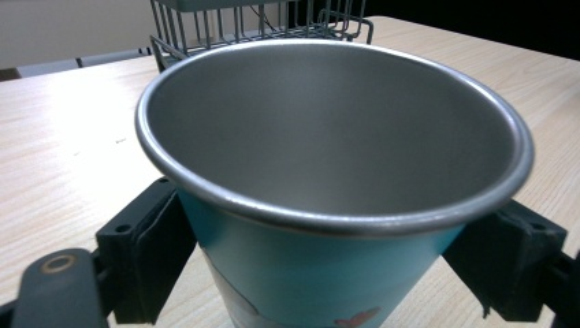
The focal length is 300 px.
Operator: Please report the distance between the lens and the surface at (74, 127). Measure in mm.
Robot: 256mm or so.
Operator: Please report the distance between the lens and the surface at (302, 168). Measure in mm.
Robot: 118mm or so.
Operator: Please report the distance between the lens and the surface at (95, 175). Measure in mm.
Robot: 205mm or so.
